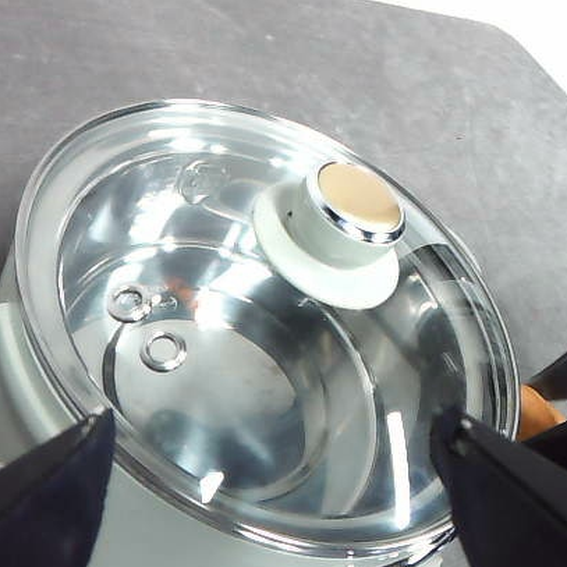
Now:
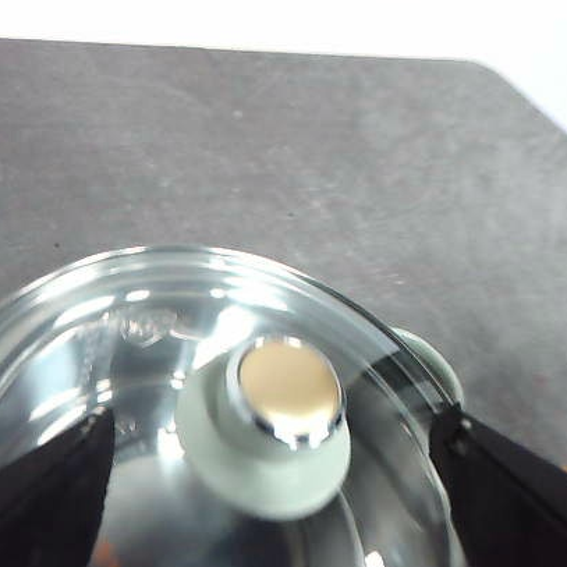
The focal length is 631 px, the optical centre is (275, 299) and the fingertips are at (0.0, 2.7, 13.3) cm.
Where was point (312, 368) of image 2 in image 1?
[379, 190]
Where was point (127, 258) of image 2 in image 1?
[199, 108]
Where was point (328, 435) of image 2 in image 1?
[388, 241]
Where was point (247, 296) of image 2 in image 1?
[301, 168]
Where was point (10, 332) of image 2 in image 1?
[98, 148]
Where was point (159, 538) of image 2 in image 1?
[201, 380]
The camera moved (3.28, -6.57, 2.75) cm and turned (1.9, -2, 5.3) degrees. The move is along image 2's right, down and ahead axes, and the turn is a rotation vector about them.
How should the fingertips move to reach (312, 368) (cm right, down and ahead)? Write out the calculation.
In image 1: (379, 190)
Lens distortion: small
Without the rotation = (379, 190) rotated by (-1.9, 2, -5.3) degrees = (392, 201)
Disparity in y = 201 − 368 = -167 px
Pixels from centre = 201 − 299 = -98 px
Depth = (focal length × move down − pixels from centre × move ahead) ÷ disparity = (631 × (-6.57) − (-98) × 2.75) ÷ (-167) = (-4145.67 − (-269.5)) ÷ (-167) = -3876.17 ÷ (-167) = 23.2 cm
Right of the camera = (x − centre x) × depth ÷ focal length = (312 − 275) × 23.2 ÷ 631 = 1.4 cm
Down from the camera = (y − centre y) × depth ÷ focal length = (368 − 299) × 23.2 ÷ 631 = 2.5 cm
Offset = (right, down, depth) − fingertips = (1.4, 2.5, 23.2) − (0.0, 2.7, 13.3) = (1.4, -0.2, 9.9) cm
Is that point where the fingertips would close? no
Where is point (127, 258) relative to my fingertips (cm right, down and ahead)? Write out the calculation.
In image 1: (199, 108)
Lens distortion: small
Without the rotation = (199, 108) rotated by (-1.9, 2, -5.3) degrees = (206, 138)
Disparity in y = 138 − 258 = -120 px
Pixels from centre = 138 − 299 = -161 px
Depth = (focal length × move down − pixels from centre × move ahead) ÷ disparity = (631 × (-6.57) − (-161) × 2.75) ÷ (-120) = (-4145.67 − (-442.75)) ÷ (-120) = -3702.92 ÷ (-120) = 30.9 cm
Right of the camera = (x − centre x) × depth ÷ focal length = (127 − 275) × 30.9 ÷ 631 = -7.2 cm
Down from the camera = (y − centre y) × depth ÷ focal length = (258 − 299) × 30.9 ÷ 631 = -2.0 cm
Offset = (right, down, depth) − fingertips = (-7.2, -2.0, 30.9) − (0.0, 2.7, 13.3) = (-7.2, -4.7, 17.6) cm
Is that point where the fingertips would close? no
